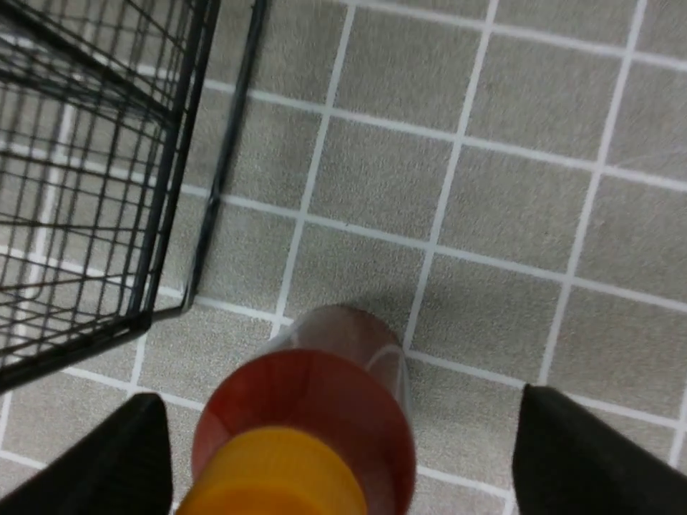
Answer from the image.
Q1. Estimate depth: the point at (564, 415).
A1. I'd say 10.1 cm.

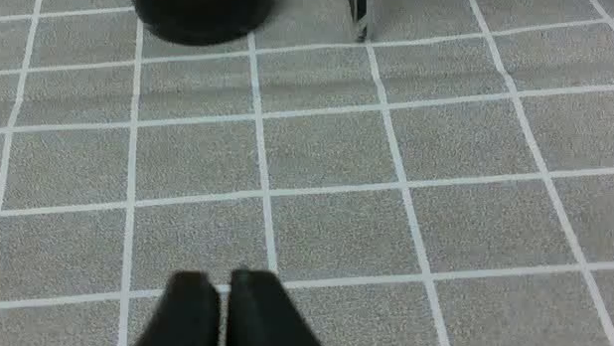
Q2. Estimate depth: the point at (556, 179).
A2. I'd say 32.7 cm.

